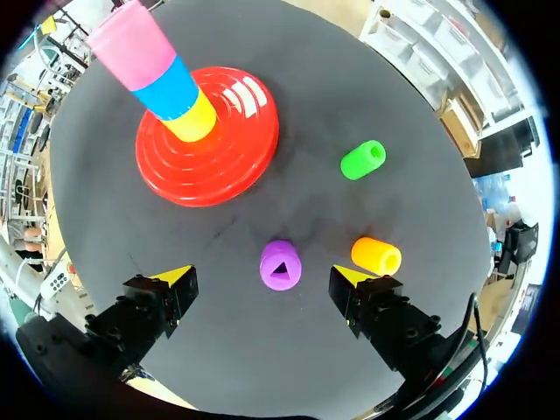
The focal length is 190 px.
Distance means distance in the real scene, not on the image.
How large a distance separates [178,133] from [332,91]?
0.188 m

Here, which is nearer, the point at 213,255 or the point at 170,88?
the point at 170,88

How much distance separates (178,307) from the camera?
77 mm

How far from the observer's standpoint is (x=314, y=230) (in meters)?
0.185

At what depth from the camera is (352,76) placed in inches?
7.67

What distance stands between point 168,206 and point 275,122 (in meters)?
0.146

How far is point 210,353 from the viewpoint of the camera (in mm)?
176

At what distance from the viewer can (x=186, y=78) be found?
3.86 inches

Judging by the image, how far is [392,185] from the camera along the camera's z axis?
0.187m

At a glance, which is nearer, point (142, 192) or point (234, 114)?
point (234, 114)

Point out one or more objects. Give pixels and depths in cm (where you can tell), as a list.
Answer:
- pink cylinder (132, 43)
- green cylinder (363, 161): 14.2 cm
- purple cylinder (280, 266): 13.3 cm
- orange cylinder (375, 255): 13.9 cm

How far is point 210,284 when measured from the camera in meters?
0.182

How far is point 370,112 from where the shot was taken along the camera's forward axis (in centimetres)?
19.2

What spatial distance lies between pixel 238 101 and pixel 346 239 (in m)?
0.185

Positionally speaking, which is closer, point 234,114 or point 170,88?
point 170,88

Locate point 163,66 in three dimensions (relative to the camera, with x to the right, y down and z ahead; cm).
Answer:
(-6.3, -8.2, 7.3)

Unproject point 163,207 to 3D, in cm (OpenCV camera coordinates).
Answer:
(-12.2, 0.4, 18.7)

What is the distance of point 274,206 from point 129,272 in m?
0.211
